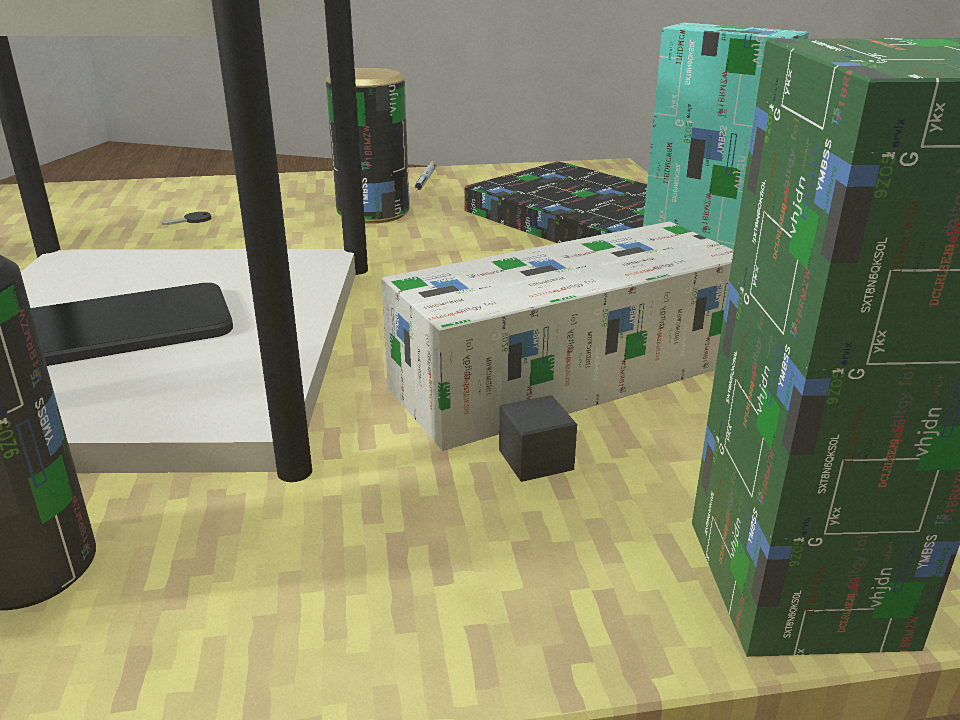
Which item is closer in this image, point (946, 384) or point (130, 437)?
point (946, 384)

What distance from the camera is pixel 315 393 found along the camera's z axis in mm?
467

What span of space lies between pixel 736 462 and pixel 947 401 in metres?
0.078

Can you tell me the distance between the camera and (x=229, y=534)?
37.0cm

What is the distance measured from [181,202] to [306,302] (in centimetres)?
31.6

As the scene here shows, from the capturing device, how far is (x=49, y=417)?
0.313m

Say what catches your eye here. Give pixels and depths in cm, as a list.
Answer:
- box (553, 326): 42.6 cm
- can (379, 143): 70.1 cm

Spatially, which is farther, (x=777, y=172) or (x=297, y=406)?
(x=297, y=406)

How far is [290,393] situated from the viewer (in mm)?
381

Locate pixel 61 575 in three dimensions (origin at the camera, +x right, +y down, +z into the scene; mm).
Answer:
(-166, 85, 331)

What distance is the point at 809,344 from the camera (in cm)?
25.0

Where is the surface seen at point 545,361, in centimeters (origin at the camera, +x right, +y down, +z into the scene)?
(3.4, 0.1, 43.3)

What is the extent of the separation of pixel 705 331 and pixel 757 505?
0.664 feet

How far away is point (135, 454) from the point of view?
405 millimetres

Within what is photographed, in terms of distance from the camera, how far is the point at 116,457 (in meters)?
0.405

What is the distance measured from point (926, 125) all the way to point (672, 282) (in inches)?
9.31

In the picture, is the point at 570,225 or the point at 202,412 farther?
the point at 570,225

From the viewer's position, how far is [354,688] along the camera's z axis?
297mm
